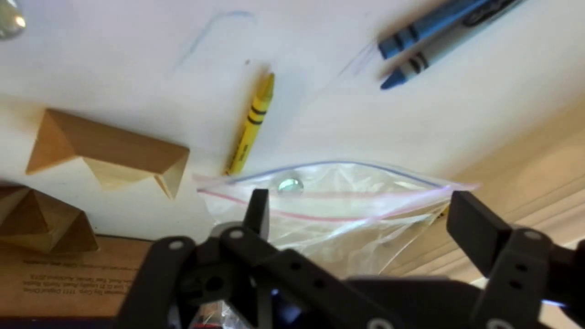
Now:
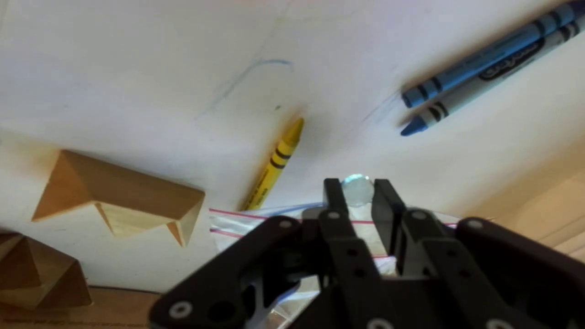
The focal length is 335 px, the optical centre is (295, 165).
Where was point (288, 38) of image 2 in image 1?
out of view
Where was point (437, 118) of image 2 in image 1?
[416, 70]
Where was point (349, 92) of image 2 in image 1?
[320, 45]
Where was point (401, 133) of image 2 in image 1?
[381, 87]
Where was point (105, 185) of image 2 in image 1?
[88, 141]
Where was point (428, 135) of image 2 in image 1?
[409, 88]
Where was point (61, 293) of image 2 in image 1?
[71, 239]
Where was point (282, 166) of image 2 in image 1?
[259, 122]
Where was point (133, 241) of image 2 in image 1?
[130, 194]
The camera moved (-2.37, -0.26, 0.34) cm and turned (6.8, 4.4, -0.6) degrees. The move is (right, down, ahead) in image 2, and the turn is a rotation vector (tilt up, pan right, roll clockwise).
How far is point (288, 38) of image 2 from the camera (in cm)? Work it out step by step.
In image 1: out of view, so can't triangulate
Depth by eye: about 12.1 cm
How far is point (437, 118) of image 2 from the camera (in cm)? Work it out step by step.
In image 1: (416, 70)
Lens distortion: small
Corrected for the turn = (416, 70) rotated by (-6.8, -4.4, 0.6) degrees = (386, 115)
Parallax in x = 386 - 437 = -51 px
Pixels from centre = 386 - 295 = 91 px
Depth = (focal length * move right - pixels from centre * move ahead) / parallax = (335 * (-2.37) - 91 * 0.34) / (-51) = (-793.95 - 30.94) / (-51) = -824.89 / (-51) = 16.2 cm
